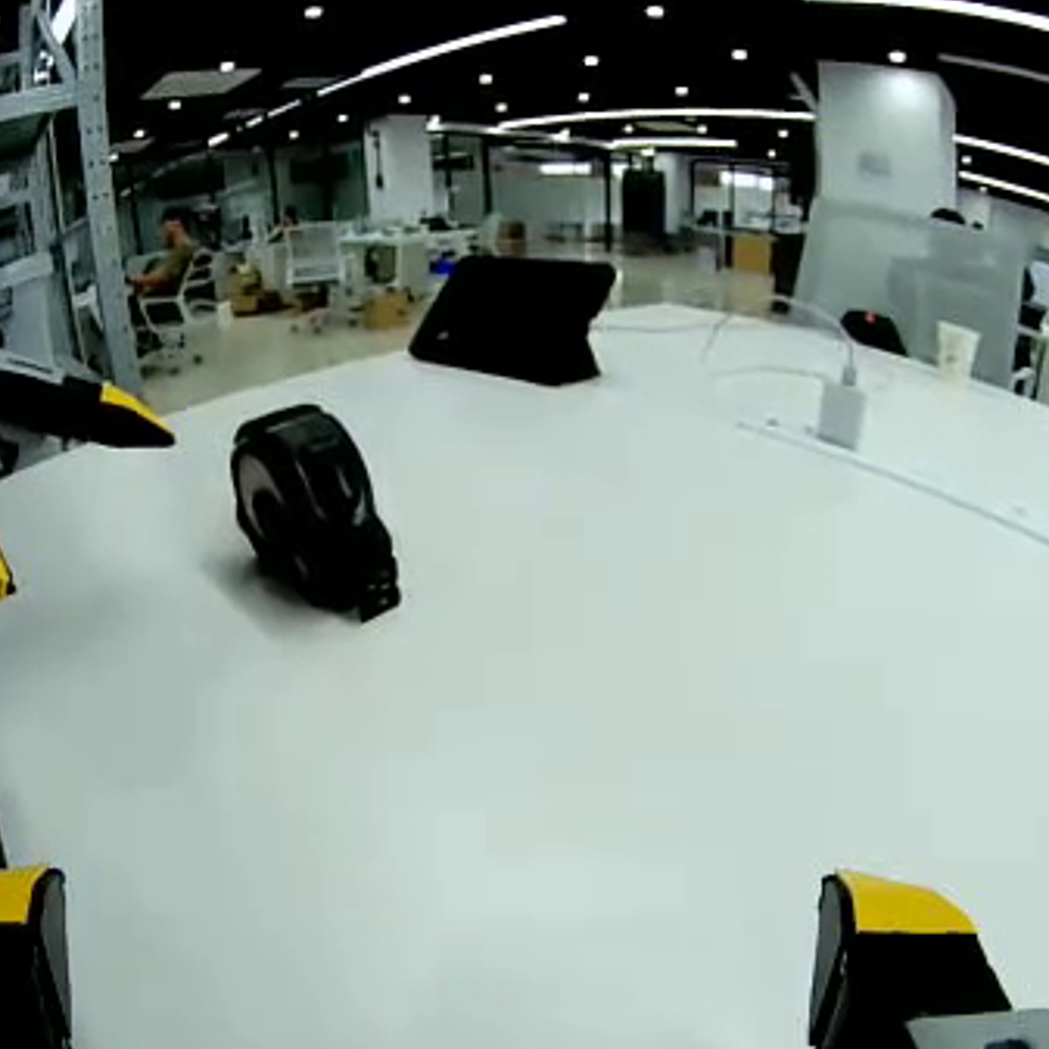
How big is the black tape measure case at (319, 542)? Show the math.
Physical size ≈ 9.8 cm
Endpoints: (273, 415), (344, 612)
Apparent size = √((344 - 273)² + (612 - 415)²) = 209 px
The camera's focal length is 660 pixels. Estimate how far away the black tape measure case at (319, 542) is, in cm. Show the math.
Distance from the camera = focal length × physical size / apparent size = 660 × 9.8 / 209 = 30.9 cm
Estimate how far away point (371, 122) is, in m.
4.805
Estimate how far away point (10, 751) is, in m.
0.230
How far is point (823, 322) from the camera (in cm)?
102.3
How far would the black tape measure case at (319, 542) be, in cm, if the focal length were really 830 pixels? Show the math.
Distance from the camera = focal length × physical size / apparent size = 830 × 9.8 / 209 = 38.9 cm
